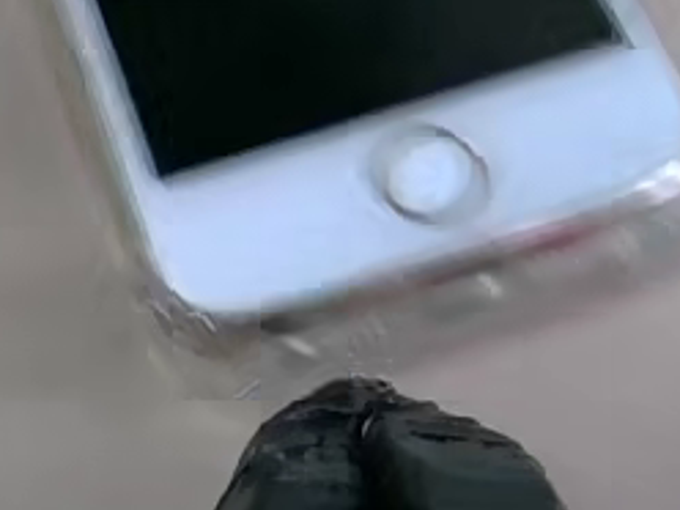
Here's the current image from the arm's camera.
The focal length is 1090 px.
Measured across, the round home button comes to 11 millimetres.
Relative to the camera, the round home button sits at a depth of 107 millimetres.
